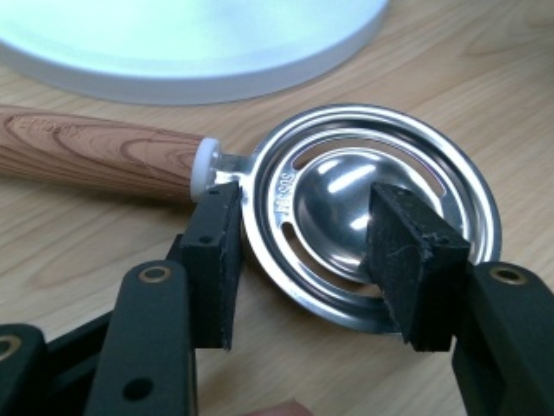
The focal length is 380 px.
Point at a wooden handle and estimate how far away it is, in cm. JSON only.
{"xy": [116, 156], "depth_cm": 10.4}
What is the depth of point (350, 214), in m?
0.101
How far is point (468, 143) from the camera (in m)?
0.140
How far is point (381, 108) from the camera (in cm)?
10.7
